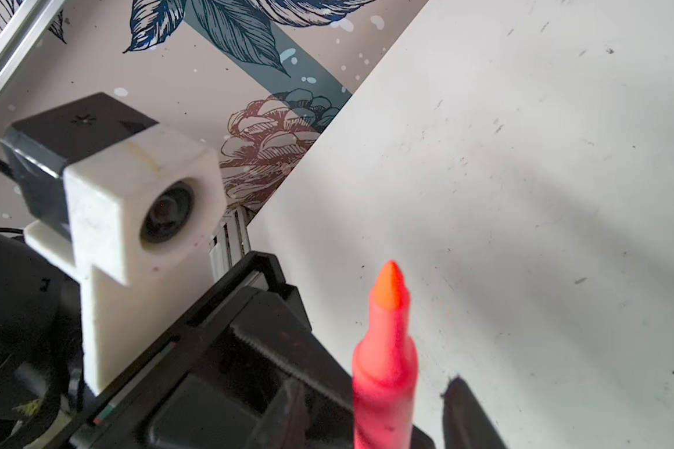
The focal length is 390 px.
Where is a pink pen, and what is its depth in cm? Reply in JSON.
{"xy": [384, 362], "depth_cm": 8.0}
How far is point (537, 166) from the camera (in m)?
0.333
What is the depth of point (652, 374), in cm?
22.0
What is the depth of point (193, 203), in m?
0.114
